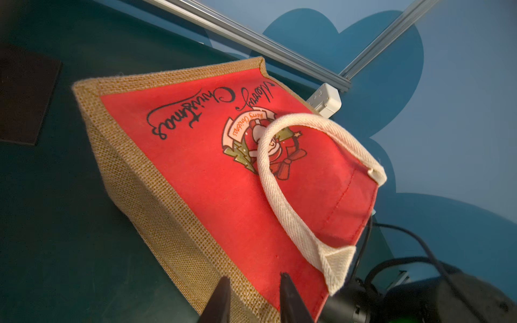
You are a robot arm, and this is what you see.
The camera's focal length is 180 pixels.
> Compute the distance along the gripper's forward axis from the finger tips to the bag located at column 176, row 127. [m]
0.090 m
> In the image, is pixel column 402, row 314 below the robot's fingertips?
yes
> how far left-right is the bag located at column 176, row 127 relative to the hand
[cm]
left: 6.7 cm
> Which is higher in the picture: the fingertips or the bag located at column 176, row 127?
the bag located at column 176, row 127
